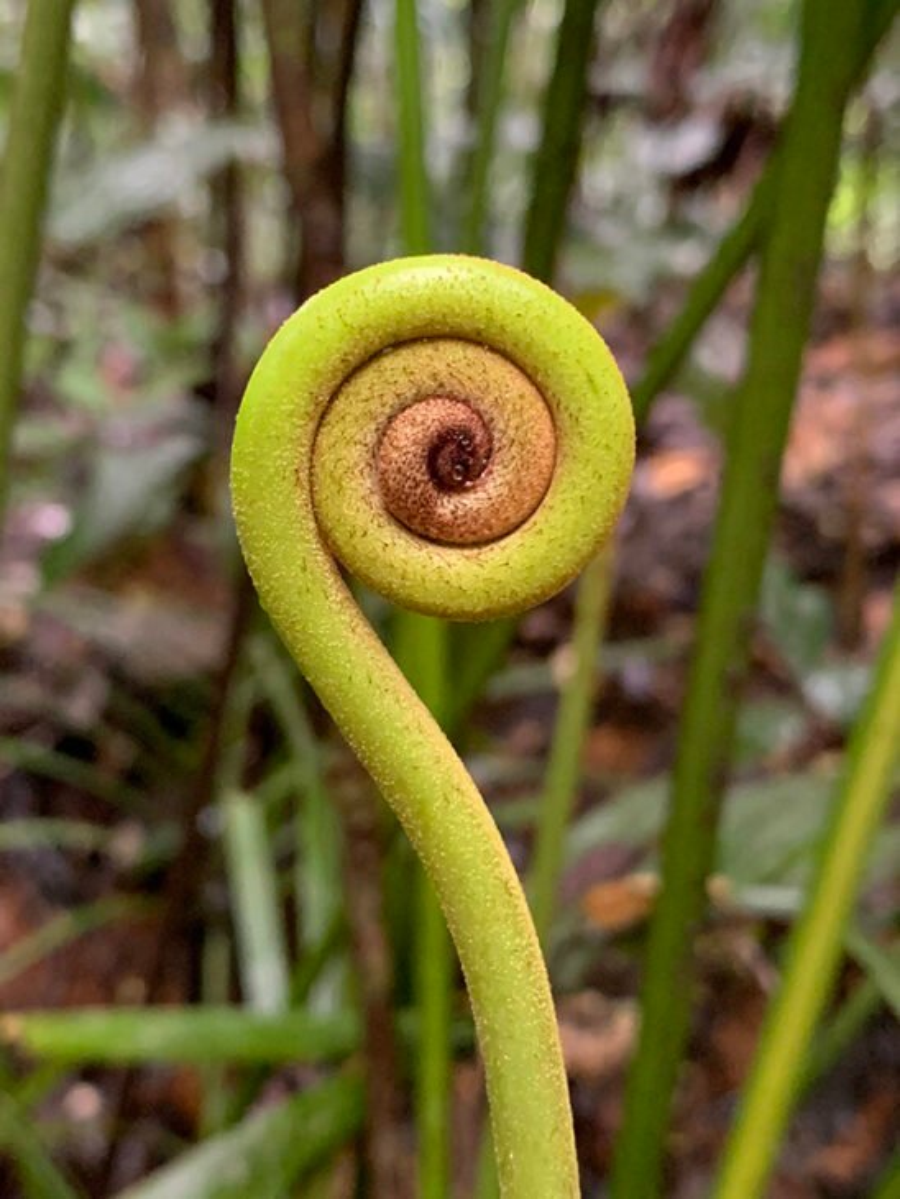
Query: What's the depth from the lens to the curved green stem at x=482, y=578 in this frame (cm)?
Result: About 19.8 cm.
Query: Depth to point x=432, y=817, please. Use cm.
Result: Looks like 19.7 cm.
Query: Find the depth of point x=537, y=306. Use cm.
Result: I'd estimate 19.0 cm.
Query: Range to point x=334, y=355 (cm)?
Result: Depth: 19.1 cm.
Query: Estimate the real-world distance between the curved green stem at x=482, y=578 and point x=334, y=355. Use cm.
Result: Somewhere around 2.6 cm.
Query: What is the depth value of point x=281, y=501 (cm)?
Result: Maybe 19.4 cm.
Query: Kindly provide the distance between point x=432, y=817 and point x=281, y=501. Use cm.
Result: 3.3 cm or so.
